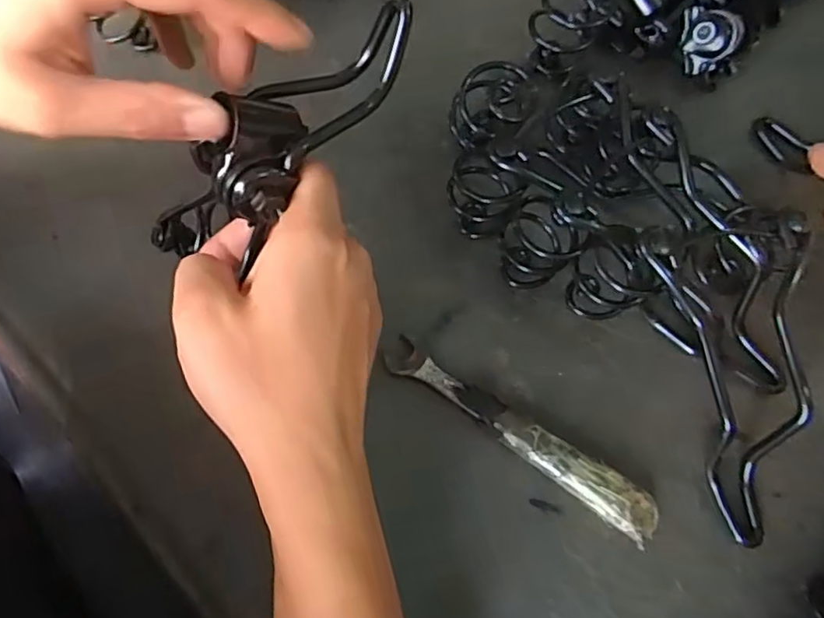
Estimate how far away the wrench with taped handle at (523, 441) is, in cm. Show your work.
Edges: (394, 345), (657, 529)
Physical span ≈ 17.9 cm
Span in the image = √((657 − 394)² + (529 − 345)²) = 321 px
Focal length ≈ 610 px
Distance = focal length × physical span / span in the image = 610 × 17.9 / 321 = 34.0 cm
